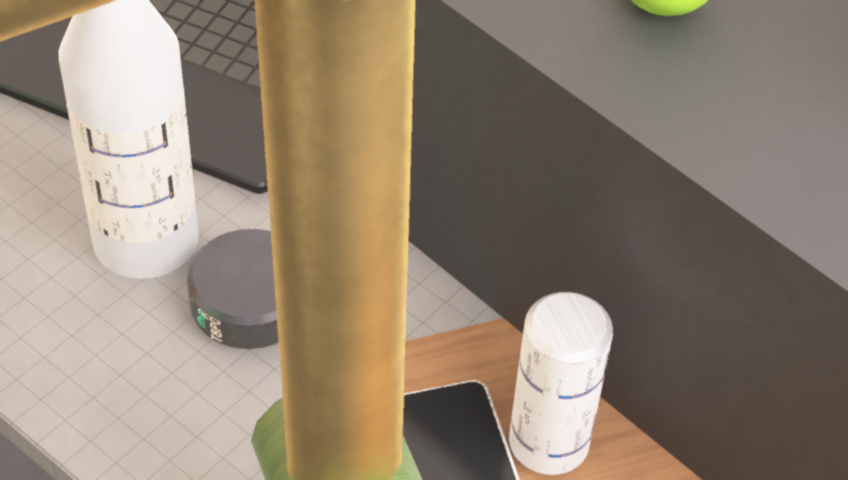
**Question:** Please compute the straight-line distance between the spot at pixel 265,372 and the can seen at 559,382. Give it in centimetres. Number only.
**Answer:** 23.0

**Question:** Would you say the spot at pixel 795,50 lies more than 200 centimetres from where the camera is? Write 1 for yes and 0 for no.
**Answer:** 0

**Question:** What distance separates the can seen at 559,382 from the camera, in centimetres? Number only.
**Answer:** 101.1

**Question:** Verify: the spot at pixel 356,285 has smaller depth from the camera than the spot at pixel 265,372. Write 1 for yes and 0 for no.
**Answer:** 1

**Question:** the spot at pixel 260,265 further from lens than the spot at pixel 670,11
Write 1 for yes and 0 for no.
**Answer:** 1

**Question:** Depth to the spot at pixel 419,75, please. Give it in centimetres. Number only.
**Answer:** 108.6

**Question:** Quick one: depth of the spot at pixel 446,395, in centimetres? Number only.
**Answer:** 112.4

